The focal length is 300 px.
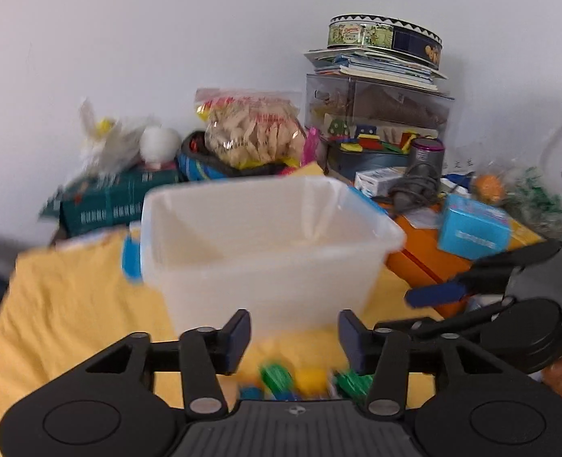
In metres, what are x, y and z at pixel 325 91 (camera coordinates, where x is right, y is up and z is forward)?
(0.097, 0.308, 0.624)

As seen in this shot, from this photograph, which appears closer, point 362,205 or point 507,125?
point 362,205

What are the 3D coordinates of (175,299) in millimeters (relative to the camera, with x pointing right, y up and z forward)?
(-93, -61, 248)

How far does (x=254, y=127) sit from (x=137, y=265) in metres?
0.410

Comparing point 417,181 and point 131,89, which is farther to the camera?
point 131,89

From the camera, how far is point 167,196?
354mm

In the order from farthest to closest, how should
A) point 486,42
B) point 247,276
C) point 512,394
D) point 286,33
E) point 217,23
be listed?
point 286,33 > point 217,23 > point 486,42 > point 247,276 > point 512,394

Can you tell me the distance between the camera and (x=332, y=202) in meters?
0.426

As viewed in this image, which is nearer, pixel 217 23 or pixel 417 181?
pixel 417 181

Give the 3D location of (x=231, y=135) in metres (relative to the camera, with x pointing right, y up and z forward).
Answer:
(-0.102, 0.191, 0.592)

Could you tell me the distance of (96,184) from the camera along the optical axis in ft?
1.744

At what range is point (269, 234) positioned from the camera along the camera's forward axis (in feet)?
1.424

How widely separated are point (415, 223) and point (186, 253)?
1.096ft

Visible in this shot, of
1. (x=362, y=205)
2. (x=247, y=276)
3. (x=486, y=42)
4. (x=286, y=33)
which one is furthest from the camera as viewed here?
(x=286, y=33)

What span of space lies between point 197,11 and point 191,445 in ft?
2.519

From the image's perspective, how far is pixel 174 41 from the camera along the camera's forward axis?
57.3cm

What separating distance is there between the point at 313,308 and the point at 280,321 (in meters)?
0.040

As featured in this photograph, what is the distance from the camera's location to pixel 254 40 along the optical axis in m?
0.638

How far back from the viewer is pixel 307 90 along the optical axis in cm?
73.3

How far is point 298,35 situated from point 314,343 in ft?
2.344

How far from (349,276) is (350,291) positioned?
0.028 m

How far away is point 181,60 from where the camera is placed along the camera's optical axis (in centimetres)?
60.3

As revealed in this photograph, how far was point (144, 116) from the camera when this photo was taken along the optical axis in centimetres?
57.1
